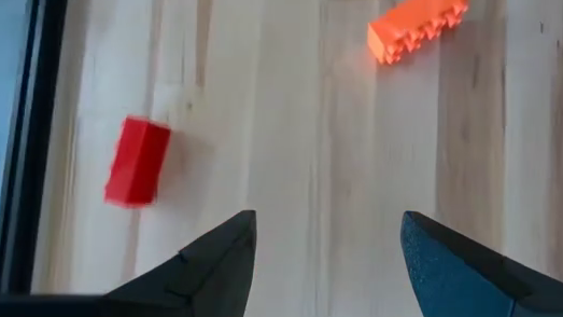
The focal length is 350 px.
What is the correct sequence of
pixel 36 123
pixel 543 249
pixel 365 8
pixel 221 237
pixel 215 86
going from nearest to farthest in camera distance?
pixel 221 237, pixel 543 249, pixel 365 8, pixel 215 86, pixel 36 123

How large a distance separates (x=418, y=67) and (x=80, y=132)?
275 mm

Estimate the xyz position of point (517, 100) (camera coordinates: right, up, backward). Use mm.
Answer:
(156, 38, -221)

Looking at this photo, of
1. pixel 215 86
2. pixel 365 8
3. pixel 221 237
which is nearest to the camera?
pixel 221 237

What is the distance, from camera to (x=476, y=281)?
0.216 ft

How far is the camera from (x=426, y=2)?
21.5cm

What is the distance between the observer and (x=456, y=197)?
8.79 inches

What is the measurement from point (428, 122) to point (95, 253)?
27.5cm

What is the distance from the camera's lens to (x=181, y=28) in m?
0.289

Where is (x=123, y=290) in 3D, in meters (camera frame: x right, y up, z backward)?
(-0.028, -0.023, -0.062)

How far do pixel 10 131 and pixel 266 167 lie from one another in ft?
0.720

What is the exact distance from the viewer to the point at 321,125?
0.251 meters

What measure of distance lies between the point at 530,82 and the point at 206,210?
0.796 feet

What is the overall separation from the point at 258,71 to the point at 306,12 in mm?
57

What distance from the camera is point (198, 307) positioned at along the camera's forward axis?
2.43 inches

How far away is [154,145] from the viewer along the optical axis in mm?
266

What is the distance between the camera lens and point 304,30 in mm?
263

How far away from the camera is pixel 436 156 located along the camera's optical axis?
23.0 centimetres

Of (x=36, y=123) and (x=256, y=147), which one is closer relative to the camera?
(x=256, y=147)

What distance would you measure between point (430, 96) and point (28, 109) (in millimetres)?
318

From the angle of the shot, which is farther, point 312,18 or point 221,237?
point 312,18

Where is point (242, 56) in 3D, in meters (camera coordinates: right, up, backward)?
(-0.029, 0.078, -0.273)

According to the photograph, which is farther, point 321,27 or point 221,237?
point 321,27
